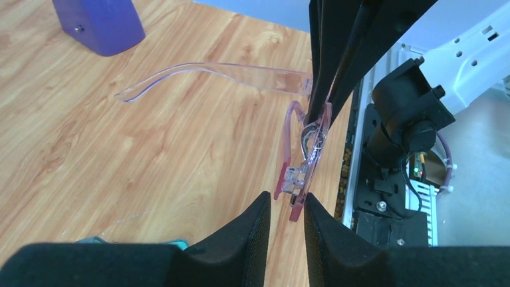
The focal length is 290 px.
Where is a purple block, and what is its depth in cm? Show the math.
Position in the image: (100, 22)
Edge pixels: (62, 28), (143, 28)
Span in the image = 143 - 62 = 81 px
Real span ≈ 12.7 cm
Distance from the camera = focal length × real span / span in the image = 290 × 12.7 / 81 = 45.5 cm
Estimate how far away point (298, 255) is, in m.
0.34
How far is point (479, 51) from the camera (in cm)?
27.6
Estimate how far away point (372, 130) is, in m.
0.46
